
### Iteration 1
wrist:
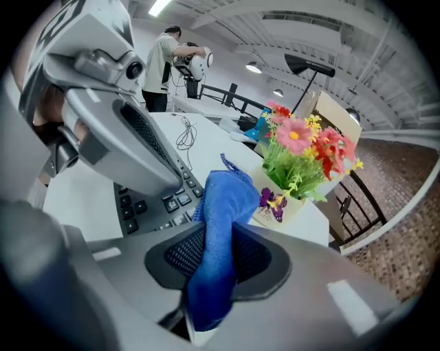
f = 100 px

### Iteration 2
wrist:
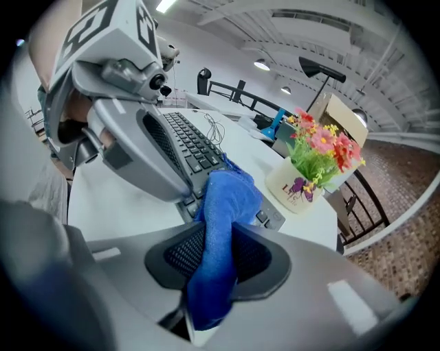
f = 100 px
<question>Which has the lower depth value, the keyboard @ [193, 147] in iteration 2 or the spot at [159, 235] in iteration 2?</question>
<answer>the spot at [159, 235] in iteration 2</answer>
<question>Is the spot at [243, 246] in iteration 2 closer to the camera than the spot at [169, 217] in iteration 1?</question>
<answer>yes</answer>
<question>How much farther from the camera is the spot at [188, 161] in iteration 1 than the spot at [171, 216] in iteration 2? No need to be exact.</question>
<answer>11 centimetres</answer>
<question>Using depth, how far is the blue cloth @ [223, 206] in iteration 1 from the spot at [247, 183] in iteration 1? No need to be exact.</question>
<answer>5 centimetres</answer>
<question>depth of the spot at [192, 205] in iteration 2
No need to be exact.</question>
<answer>13 centimetres</answer>
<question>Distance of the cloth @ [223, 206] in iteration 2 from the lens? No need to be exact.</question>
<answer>11 centimetres</answer>
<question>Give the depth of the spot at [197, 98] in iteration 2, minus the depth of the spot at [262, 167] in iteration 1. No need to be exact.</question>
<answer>63 centimetres</answer>
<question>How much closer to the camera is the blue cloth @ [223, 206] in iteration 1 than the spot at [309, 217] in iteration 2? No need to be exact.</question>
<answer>10 centimetres</answer>
